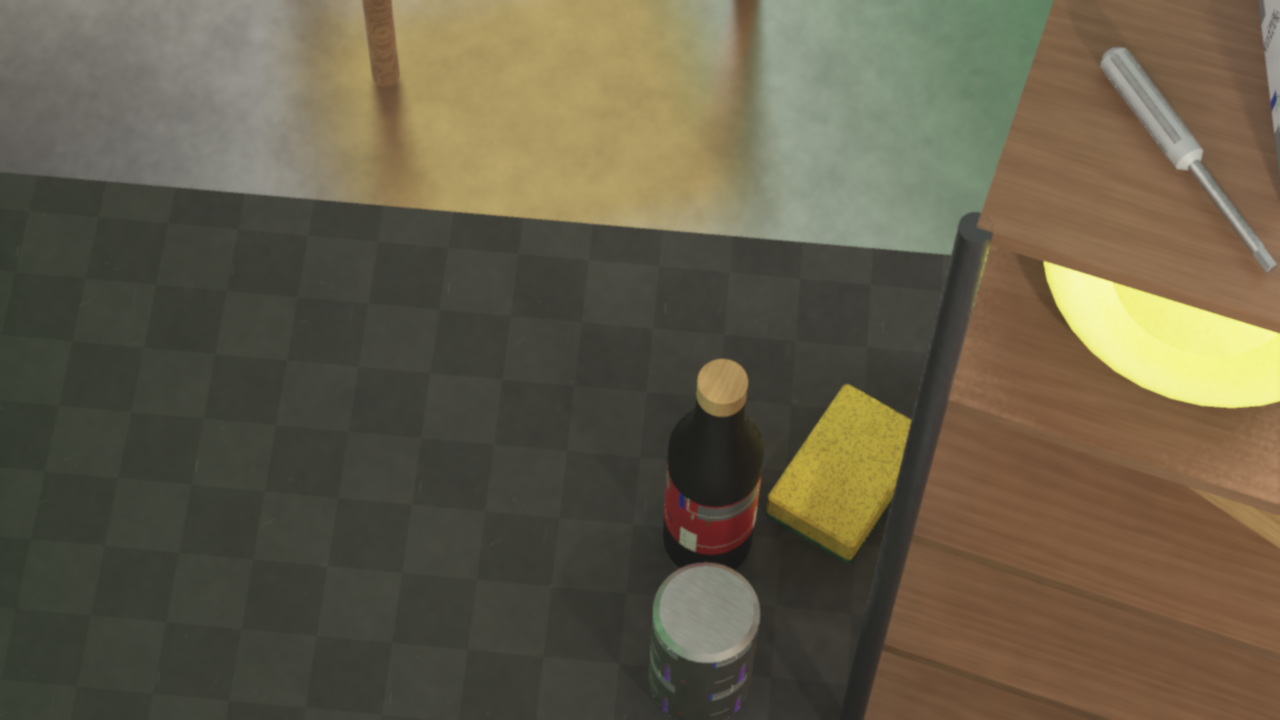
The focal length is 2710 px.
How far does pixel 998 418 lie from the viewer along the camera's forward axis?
130.9 cm

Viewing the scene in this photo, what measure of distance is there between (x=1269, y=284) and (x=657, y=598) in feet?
1.965

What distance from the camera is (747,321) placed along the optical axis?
1.892 m

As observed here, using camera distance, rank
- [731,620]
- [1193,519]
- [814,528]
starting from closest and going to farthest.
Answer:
1. [1193,519]
2. [731,620]
3. [814,528]

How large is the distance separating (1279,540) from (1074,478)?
0.371ft

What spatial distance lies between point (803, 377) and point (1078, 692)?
36.8 cm

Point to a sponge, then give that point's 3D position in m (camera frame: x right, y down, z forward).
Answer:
(842, 475), at (0.135, 0.077, 1.805)

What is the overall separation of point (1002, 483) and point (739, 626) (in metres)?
0.251

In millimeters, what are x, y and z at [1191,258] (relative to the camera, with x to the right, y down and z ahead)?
(236, -44, 1162)

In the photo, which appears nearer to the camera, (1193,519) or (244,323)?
(1193,519)

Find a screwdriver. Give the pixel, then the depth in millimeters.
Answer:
[1175,139], 1172 millimeters

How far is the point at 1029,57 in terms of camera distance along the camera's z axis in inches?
107.52

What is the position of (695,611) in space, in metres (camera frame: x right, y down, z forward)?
(0.034, 0.154, 1.661)

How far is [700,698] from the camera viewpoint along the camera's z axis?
1706 millimetres

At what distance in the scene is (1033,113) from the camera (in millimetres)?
1194

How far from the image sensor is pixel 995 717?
175.0 cm

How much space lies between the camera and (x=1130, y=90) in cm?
118.6

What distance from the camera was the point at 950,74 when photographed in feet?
8.924

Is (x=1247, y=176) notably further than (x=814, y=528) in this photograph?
No
